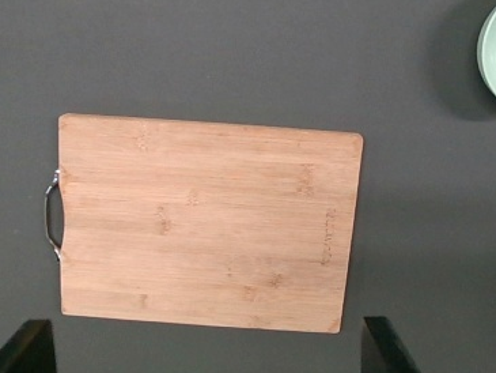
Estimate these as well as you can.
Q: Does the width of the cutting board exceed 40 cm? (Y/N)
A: N.
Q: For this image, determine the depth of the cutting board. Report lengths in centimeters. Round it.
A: About 60 cm.
